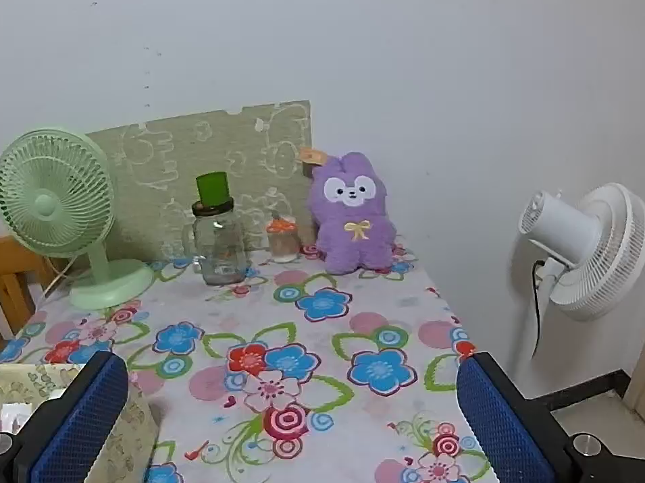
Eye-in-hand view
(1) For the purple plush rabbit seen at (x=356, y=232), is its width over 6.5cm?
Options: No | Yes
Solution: Yes
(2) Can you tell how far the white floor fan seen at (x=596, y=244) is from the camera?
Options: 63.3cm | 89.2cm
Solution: 63.3cm
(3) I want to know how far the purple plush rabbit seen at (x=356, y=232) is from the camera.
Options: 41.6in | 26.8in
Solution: 26.8in
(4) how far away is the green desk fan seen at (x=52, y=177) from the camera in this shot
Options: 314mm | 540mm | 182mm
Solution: 540mm
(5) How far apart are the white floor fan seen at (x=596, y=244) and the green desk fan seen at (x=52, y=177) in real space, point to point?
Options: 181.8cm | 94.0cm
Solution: 94.0cm
